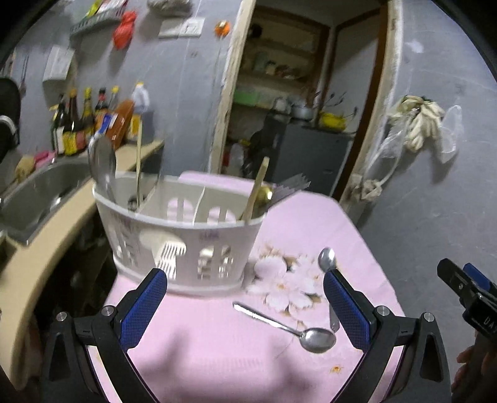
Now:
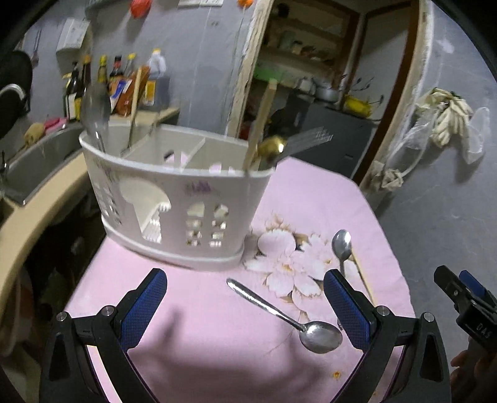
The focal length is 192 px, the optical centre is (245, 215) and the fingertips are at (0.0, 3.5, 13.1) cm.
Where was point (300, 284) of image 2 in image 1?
[295, 299]
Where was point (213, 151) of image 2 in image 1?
[211, 197]
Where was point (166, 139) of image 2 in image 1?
[170, 189]
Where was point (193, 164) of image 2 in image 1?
[196, 210]
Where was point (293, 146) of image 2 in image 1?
[277, 194]
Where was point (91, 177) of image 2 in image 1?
[106, 225]
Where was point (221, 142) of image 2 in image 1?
[219, 190]
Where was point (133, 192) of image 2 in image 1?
[152, 241]
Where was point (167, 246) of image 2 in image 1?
[181, 281]
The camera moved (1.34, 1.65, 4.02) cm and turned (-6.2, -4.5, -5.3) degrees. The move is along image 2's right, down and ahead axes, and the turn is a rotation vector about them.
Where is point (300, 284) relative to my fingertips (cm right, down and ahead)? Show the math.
In image 1: (295, 299)
Lens distortion: small
Without the rotation = (295, 299) rotated by (6.2, 4.5, 5.3) degrees = (302, 282)
Shift in x = 302 − 300 = 2 px, too small to triangulate
Depth by eye ≈ 21.0 cm
Right of the camera ≈ 6.5 cm
Down from the camera ≈ 8.1 cm
Offset = (right, down, depth) − fingertips = (6.5, 8.1, 21.0) − (0.0, 3.5, 13.1) = (6.5, 4.6, 7.9) cm
If I closed now, would that point be between the fingertips? no
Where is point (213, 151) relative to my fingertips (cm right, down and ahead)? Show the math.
In image 1: (211, 197)
Lens distortion: too large to triangulate
Depth by eye ≈ 17.7 cm
Right of the camera ≈ -3.1 cm
Down from the camera ≈ -6.3 cm
Offset = (right, down, depth) − fingertips = (-3.1, -6.3, 17.7) − (0.0, 3.5, 13.1) = (-3.1, -9.8, 4.6) cm
If I closed now, would that point be between the fingertips? no
